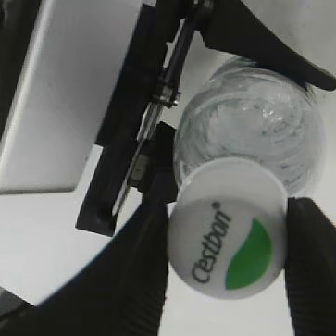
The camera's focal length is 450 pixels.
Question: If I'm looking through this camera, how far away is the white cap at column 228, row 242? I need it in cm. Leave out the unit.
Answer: 11.6

